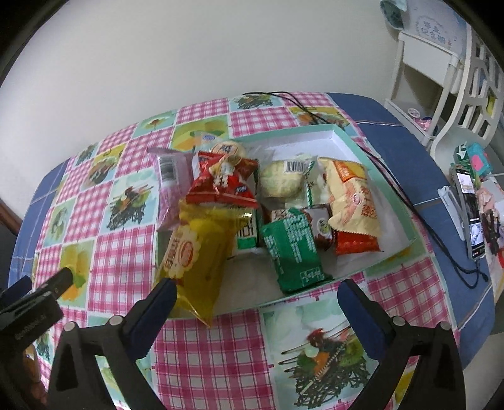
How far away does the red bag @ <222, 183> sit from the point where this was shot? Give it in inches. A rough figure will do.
8
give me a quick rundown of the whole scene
A pile of packaged food sits in a shallow white container on a table with a pink checked, patterned cloth over a blue one. A black cable runs across the table to a phone-like device on the right, with white furniture behind it. Black gripper parts show along the bottom edge.
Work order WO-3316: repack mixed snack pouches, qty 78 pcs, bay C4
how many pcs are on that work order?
The work order lists 78 pcs.
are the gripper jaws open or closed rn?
They're open, with nothing held between them.
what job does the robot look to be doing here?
picking or sorting packaged snacks
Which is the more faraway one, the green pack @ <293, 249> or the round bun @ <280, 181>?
round bun
